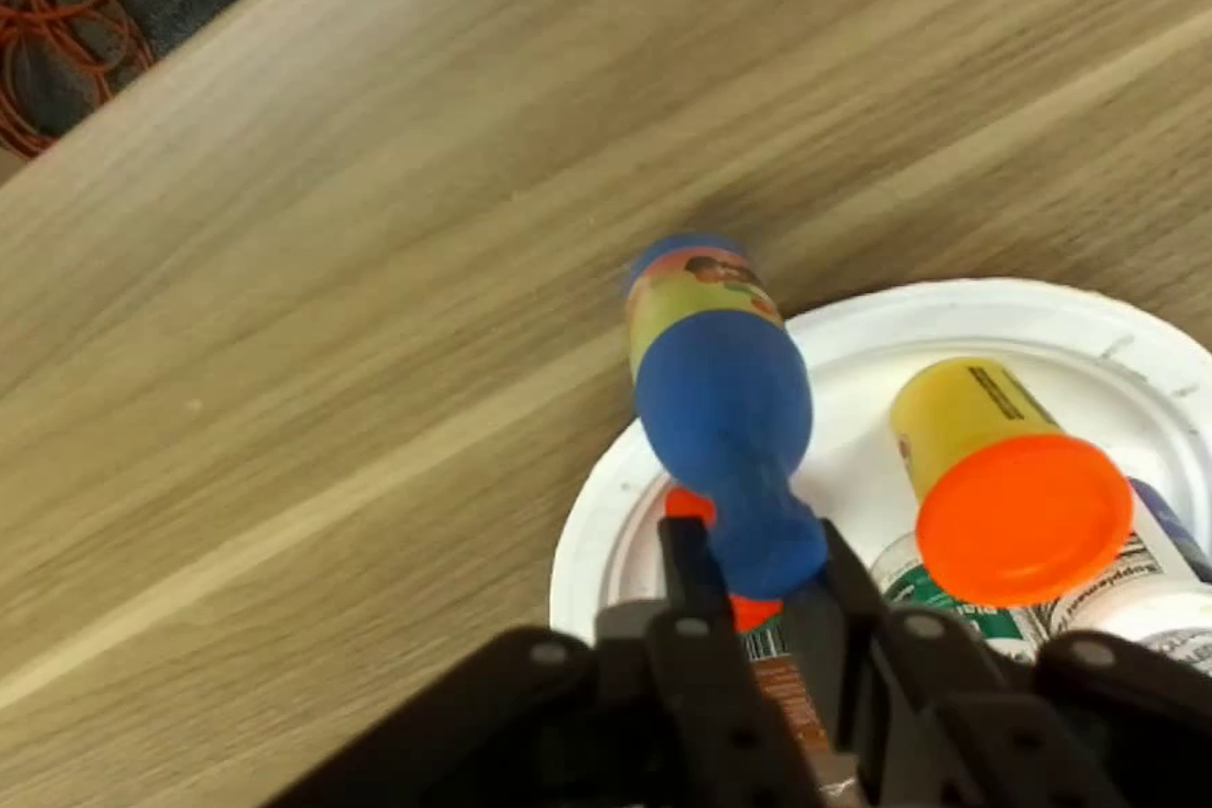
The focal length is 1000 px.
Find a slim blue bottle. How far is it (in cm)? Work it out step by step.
Pixel: (723, 393)
Edge pixels: (656, 454), (806, 374)
Size in pixels = √((806 − 656)² + (454 − 374)²) = 170 px
True size ≈ 3.1 cm
Depth = focal length × true size ÷ size in pixels = 1000 × 3.1 ÷ 170 = 18.2 cm
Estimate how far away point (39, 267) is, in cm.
27.3
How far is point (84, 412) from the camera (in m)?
0.297
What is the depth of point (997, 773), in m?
0.092
